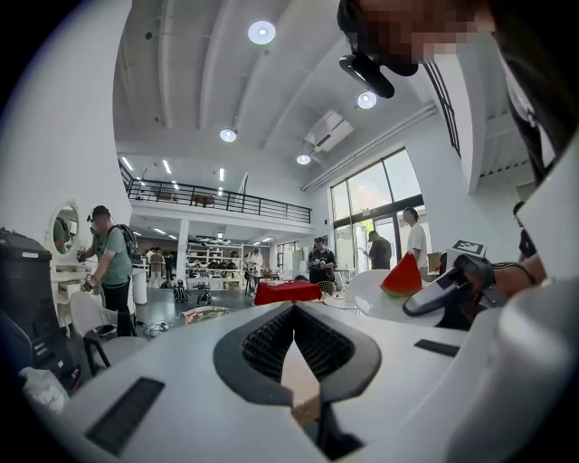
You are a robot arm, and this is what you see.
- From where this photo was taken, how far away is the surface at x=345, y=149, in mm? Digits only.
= 4315
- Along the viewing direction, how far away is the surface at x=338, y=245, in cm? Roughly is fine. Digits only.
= 531
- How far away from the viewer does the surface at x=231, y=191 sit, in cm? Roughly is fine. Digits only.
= 512
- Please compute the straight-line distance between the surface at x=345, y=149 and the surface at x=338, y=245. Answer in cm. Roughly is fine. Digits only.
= 364
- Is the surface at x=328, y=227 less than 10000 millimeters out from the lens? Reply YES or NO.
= YES.
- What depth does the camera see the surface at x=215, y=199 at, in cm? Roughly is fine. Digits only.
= 452
